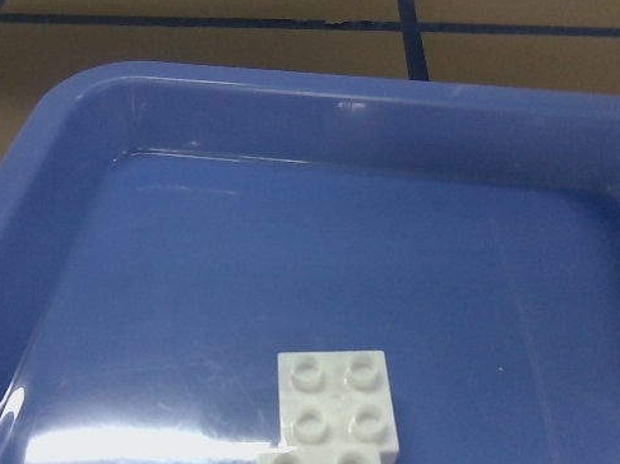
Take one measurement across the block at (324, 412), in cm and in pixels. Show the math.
Physical size: about 3.1 cm
Edges: (281, 414), (392, 411)
Apparent size = sqrt((392 - 281)^2 + (414 - 411)^2) = 111 px
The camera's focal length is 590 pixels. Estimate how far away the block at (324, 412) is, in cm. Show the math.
Depth = focal length * physical size / apparent size = 590 * 3.1 / 111 = 16.5 cm
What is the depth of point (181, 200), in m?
0.244
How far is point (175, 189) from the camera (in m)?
0.248
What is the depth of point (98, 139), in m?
0.248
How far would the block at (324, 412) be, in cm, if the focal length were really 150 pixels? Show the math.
Depth = focal length * physical size / apparent size = 150 * 3.1 / 111 = 4.2 cm
